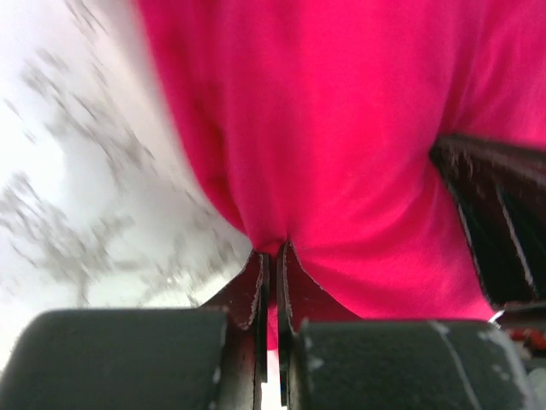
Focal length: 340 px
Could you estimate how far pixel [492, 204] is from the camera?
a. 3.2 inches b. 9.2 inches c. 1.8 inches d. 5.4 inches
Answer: d.
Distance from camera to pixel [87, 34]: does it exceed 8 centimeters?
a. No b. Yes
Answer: b.
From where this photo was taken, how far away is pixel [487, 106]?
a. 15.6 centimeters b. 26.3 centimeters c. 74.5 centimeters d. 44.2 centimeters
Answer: a.
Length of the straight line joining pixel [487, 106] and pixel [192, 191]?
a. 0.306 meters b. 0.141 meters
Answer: b.
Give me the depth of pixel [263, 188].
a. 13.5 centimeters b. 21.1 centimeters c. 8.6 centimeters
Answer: a.
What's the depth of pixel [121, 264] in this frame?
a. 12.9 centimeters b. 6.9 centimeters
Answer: a.
